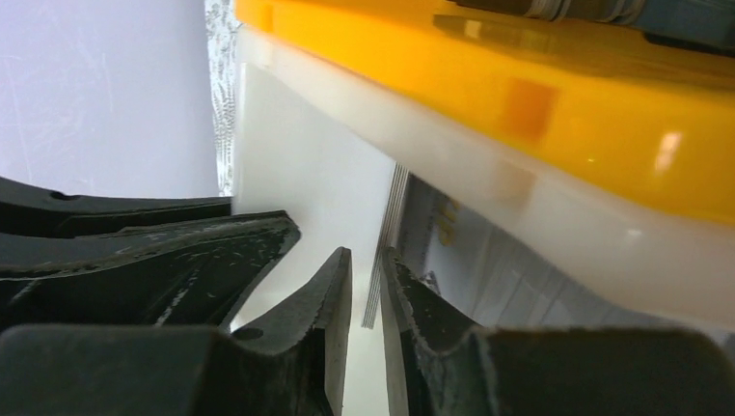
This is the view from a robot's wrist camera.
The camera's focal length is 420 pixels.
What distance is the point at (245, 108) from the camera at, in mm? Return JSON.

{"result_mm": 141}

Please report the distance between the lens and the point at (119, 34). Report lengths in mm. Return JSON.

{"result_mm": 558}

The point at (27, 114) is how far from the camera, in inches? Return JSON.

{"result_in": 20.3}

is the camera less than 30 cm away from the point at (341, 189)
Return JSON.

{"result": true}

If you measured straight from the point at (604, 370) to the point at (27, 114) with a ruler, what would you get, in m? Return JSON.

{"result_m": 0.670}

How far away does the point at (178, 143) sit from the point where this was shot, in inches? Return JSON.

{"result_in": 24.2}

